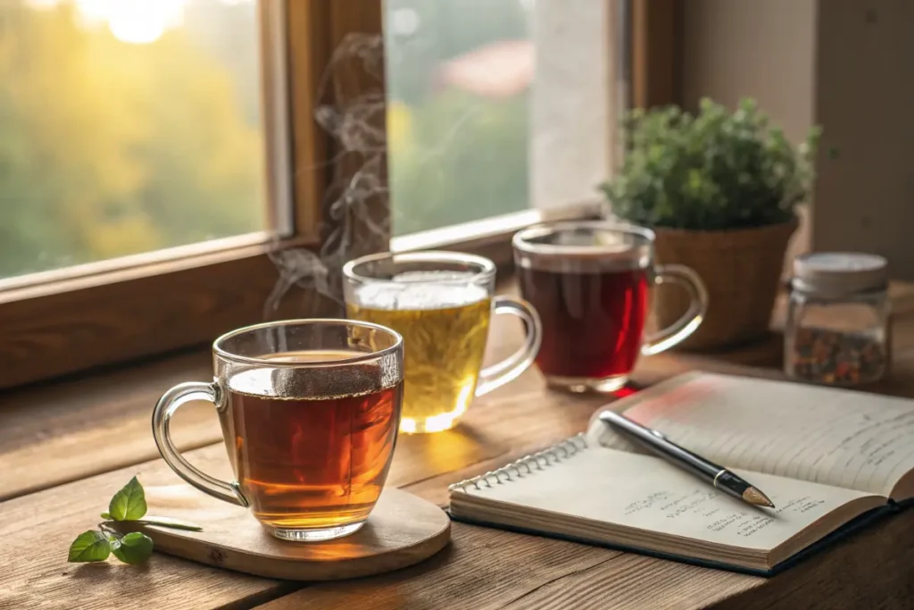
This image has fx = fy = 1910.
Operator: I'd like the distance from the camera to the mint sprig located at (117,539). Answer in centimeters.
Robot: 84.5
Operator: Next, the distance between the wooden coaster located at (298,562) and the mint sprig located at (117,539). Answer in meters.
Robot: 0.087
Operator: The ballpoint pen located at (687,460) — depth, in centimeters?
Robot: 92.1
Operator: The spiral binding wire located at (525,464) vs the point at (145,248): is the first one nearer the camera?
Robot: yes
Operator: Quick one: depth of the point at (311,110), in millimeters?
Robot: 1221
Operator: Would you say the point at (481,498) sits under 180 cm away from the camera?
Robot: yes
